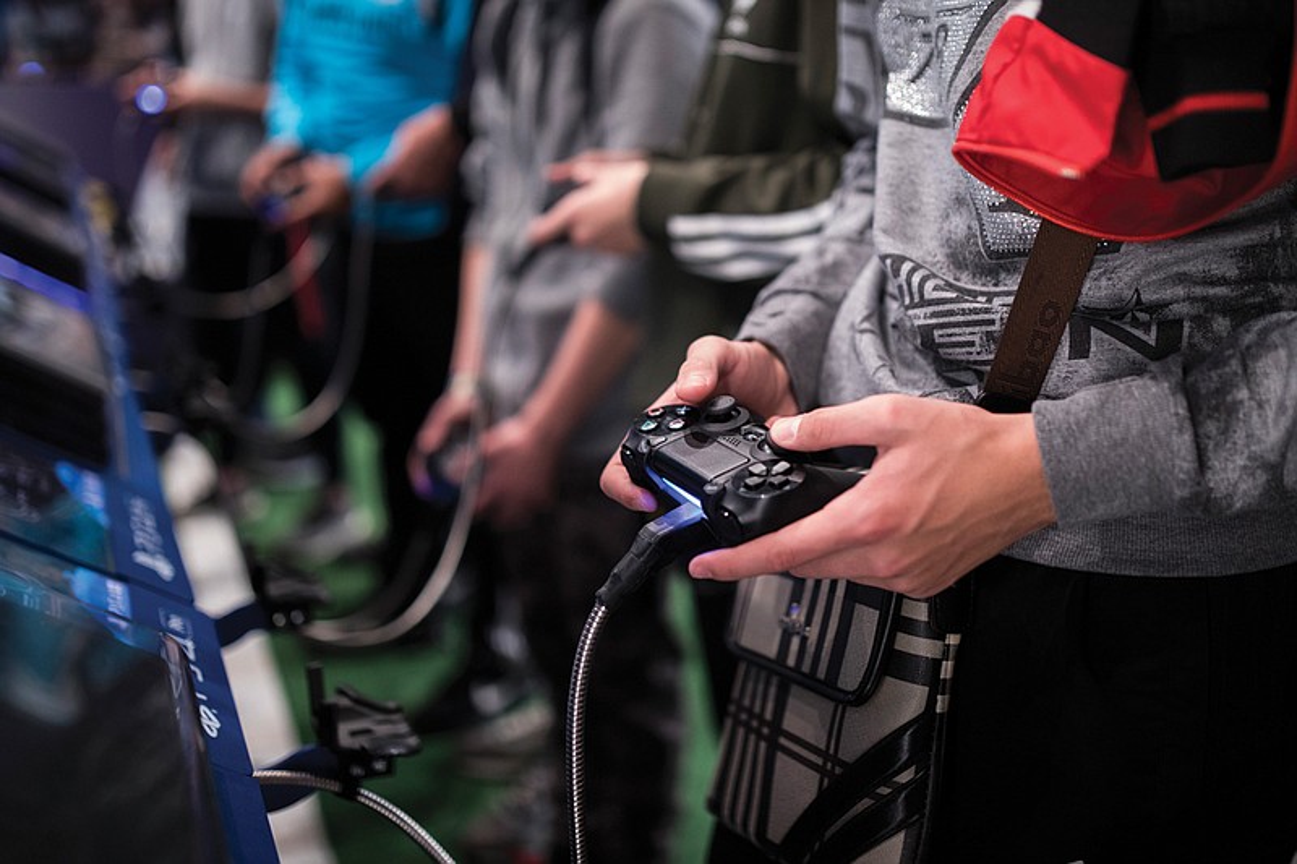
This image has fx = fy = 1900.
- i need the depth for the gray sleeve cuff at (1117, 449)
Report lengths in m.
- Around 1.190m
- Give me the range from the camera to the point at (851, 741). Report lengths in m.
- Around 1.278m
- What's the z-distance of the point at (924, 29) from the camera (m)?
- Around 1.275m
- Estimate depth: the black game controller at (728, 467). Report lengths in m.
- Around 1.190m
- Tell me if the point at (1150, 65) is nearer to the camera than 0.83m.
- No
